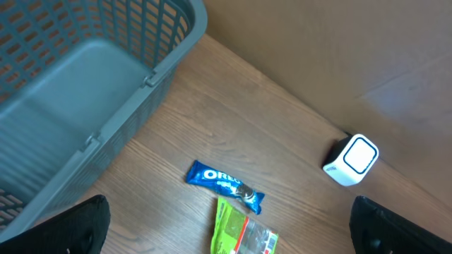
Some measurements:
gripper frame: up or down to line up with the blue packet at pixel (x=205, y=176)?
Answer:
down
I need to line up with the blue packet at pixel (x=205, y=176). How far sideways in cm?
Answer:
5.0 centimeters left
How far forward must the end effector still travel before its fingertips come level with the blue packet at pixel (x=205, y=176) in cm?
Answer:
~34.4 centimeters
